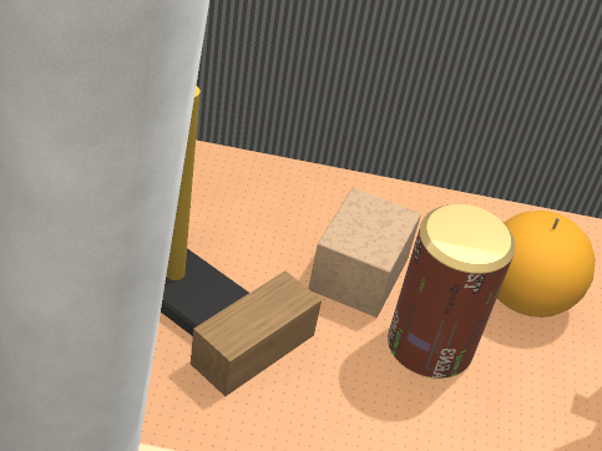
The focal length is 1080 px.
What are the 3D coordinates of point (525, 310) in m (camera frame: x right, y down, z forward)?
(0.171, 0.065, 0.834)

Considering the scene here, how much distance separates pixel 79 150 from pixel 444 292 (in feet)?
1.44

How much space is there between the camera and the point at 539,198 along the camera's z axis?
129.6cm

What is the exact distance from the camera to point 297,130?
1.28 metres

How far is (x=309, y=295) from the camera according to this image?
31.19 inches

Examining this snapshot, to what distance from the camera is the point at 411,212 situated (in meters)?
0.85

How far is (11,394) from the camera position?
0.42 meters

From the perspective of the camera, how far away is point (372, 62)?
1201mm

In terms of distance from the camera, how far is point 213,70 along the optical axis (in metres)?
1.24

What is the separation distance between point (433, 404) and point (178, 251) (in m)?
0.22

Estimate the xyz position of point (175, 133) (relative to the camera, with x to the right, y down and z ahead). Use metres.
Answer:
(-0.041, -0.030, 0.356)

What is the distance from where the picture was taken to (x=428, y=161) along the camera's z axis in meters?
1.28
